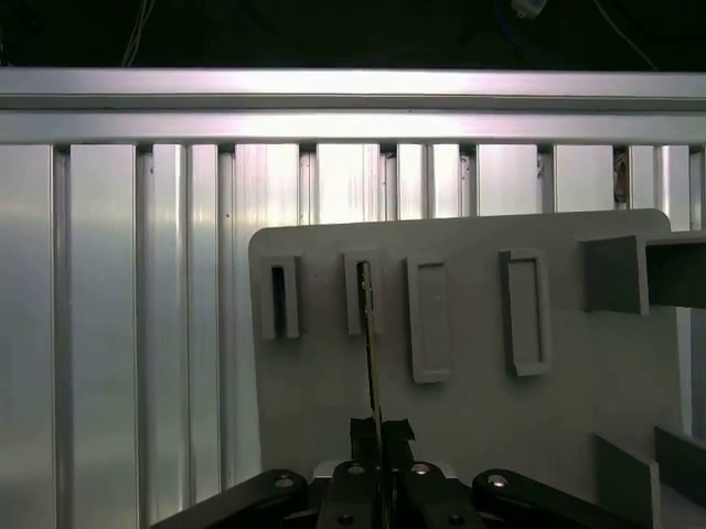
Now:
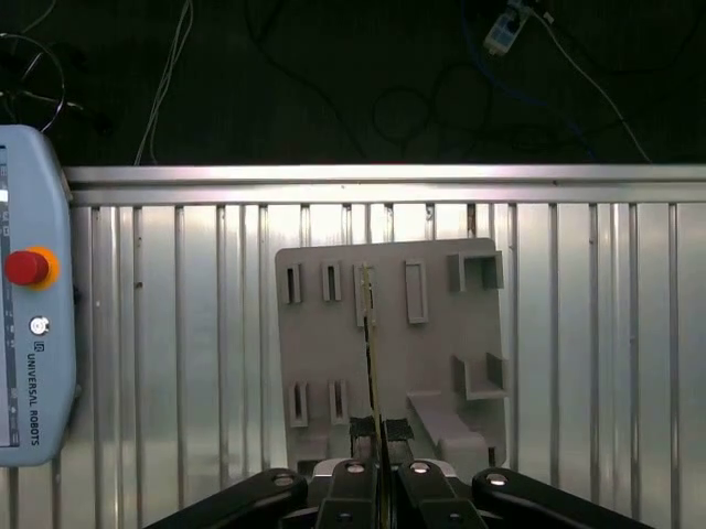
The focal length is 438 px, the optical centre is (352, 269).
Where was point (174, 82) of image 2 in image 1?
[143, 43]
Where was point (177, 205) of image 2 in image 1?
[58, 144]
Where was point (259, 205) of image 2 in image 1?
[219, 145]
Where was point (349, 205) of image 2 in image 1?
[392, 146]
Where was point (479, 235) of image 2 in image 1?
[635, 204]
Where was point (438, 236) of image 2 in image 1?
[559, 205]
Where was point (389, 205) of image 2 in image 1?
[469, 147]
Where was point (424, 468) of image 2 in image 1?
on the gripper
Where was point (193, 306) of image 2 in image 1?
[91, 339]
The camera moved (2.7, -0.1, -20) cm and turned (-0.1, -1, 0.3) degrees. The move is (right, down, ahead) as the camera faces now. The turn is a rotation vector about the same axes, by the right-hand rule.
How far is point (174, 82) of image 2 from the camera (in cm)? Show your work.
In image 1: (143, 43)
Lens distortion: small
Without the rotation = (143, 43) rotated by (0.1, 1, -0.3) degrees = (151, 45)
Shift in y = 45 - 82 = -37 px
Pixels from centre = 45 - 269 = -224 px
Depth = (focal length * move down - pixels from centre * move ahead) / shift = (438 * (-0.1) - (-224) * (-20)) / (-37) = (-43.8 - 4480) / (-37) = -4523.8 / (-37) = 122.3 cm
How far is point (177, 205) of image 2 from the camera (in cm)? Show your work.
In image 1: (58, 144)
Lens distortion: small
Without the rotation = (58, 144) rotated by (0.1, 1, -0.3) degrees = (68, 146)
Shift in x = 68 - 177 = -109 px
Pixels from centre = 68 - 352 = -284 px
Depth = (focal length * move right - pixels from centre * move ahead) / shift = (438 * 2.7 - (-284) * (-20)) / (-109) = (1182.6 - 5680) / (-109) = -4497.4 / (-109) = 41.3 cm
